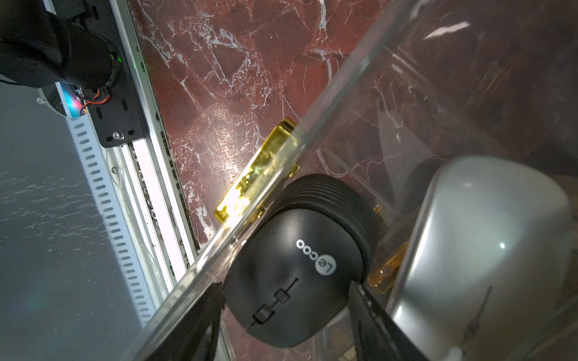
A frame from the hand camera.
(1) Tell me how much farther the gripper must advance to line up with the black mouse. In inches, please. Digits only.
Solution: 0.2
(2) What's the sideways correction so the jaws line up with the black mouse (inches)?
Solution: right: 0.4
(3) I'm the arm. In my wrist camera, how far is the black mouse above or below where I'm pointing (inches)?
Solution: up: 0.8
